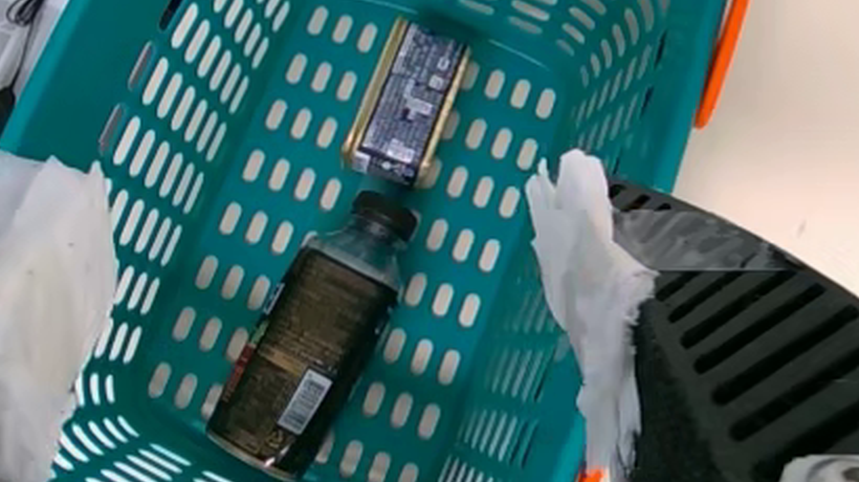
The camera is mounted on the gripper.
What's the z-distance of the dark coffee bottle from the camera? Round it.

44 cm

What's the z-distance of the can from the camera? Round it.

49 cm

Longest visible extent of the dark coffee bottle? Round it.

17 cm

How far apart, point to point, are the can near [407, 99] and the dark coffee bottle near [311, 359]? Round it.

16 cm

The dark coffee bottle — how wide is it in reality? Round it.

6 cm

